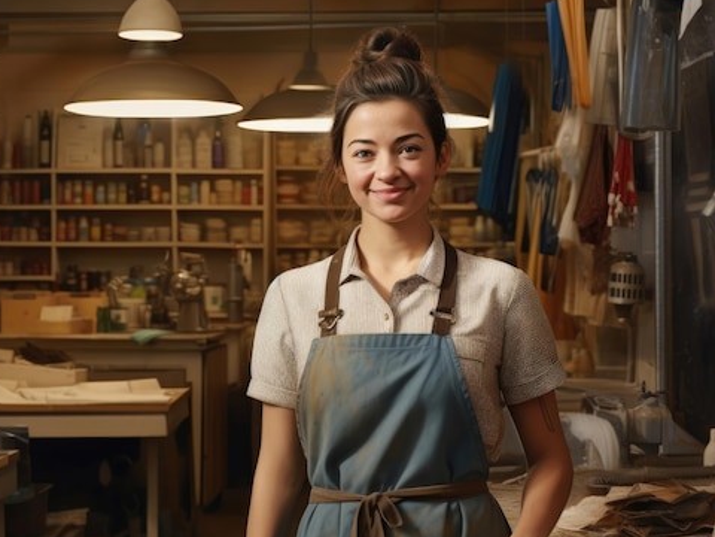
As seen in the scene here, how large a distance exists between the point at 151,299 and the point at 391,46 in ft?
21.4

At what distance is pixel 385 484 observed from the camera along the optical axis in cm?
201

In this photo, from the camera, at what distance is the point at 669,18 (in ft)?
11.2

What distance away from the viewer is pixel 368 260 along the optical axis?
210 centimetres

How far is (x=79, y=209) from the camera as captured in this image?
10808 mm

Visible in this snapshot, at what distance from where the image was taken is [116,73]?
5.72m

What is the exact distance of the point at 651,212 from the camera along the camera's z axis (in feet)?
17.2

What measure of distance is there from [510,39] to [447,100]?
739 centimetres

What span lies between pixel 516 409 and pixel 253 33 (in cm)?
913

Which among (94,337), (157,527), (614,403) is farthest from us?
(94,337)

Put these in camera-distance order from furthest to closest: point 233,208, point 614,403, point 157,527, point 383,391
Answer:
point 233,208 → point 157,527 → point 614,403 → point 383,391

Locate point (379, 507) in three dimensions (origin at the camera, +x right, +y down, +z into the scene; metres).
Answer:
(0.03, 0.34, 2.00)

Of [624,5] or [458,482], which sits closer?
[458,482]

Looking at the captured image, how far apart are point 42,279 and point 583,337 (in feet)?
18.3

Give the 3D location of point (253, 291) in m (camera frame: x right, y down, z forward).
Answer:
(-0.80, 0.18, 10.87)

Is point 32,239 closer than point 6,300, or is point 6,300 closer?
point 6,300

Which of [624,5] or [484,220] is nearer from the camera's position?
[624,5]

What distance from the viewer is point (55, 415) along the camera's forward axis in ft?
19.0

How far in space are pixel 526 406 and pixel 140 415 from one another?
3.95 metres

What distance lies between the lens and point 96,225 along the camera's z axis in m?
10.9

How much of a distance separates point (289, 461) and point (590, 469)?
1.42 metres

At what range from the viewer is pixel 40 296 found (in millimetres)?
8653

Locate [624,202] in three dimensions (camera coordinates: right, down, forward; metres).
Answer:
(0.97, -0.24, 5.12)
